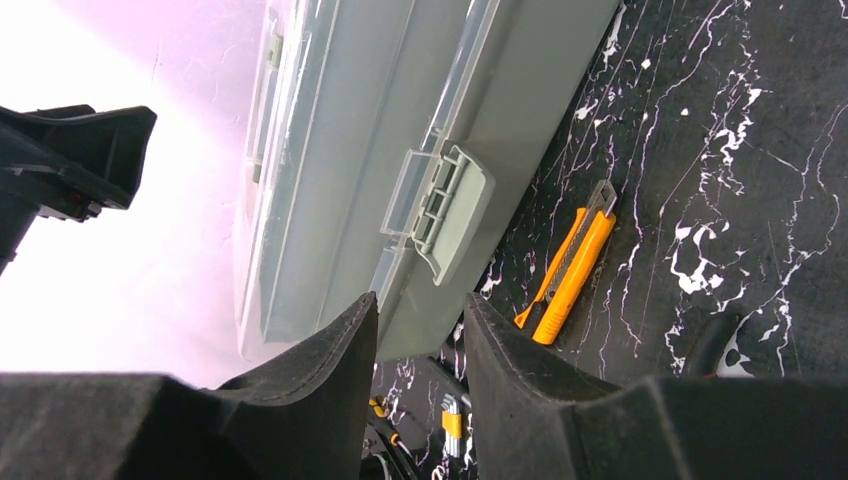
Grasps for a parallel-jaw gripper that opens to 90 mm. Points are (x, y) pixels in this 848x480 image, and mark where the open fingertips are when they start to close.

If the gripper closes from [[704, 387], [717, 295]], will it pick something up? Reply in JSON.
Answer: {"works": true}

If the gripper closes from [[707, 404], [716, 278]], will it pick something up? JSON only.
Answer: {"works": true}

